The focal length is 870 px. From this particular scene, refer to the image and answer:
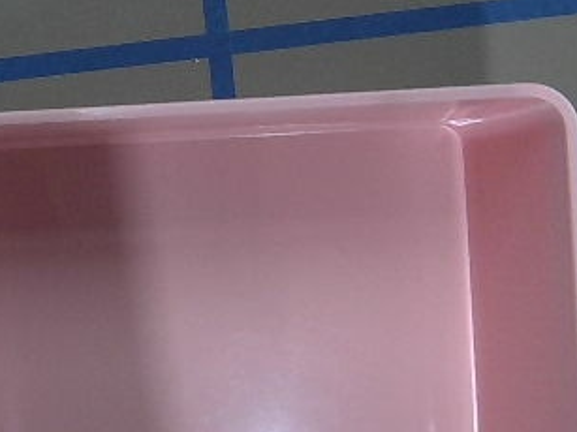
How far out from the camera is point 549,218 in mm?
293

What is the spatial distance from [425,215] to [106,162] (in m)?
0.138

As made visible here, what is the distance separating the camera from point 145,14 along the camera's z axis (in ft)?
1.200

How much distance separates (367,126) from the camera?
37.1 cm

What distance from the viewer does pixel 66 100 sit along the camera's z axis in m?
0.369

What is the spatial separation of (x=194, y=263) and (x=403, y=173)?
97 millimetres

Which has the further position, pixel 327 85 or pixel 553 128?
pixel 327 85

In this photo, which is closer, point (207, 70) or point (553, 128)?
point (553, 128)

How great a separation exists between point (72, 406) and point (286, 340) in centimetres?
9.7

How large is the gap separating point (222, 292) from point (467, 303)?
103mm

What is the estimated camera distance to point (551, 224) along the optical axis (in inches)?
11.48

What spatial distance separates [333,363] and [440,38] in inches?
5.73

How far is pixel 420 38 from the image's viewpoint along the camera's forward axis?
1.219ft

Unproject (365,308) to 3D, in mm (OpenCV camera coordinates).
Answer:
(32, 39, 379)

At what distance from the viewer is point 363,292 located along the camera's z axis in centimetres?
37.8

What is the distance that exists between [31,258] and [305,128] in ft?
0.429

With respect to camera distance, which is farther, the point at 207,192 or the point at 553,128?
the point at 207,192

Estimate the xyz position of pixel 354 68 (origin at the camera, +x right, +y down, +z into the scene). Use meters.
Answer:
(0.028, -0.063, 0.372)

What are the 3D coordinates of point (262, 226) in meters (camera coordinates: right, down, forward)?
(-0.011, 0.004, 0.374)

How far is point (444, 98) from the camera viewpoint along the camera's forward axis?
0.884 feet

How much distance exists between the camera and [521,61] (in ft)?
1.228
